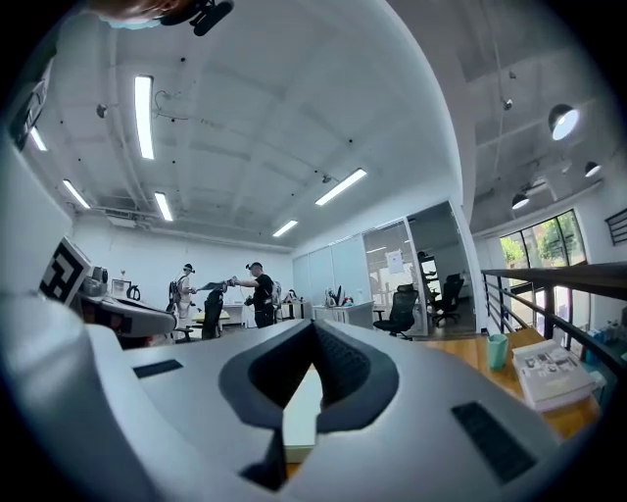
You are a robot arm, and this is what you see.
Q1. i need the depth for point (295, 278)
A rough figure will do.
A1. About 5.44 metres from the camera.

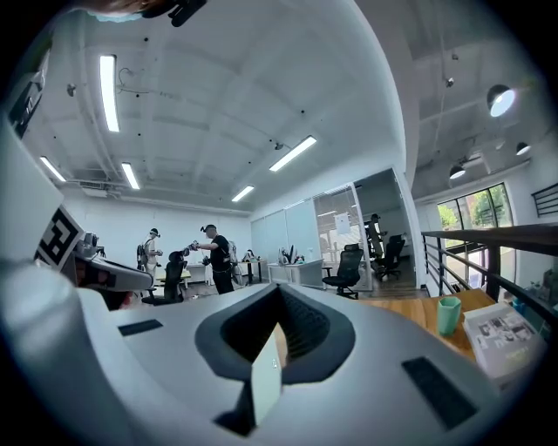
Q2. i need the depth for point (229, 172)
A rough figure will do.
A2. About 4.07 metres from the camera.

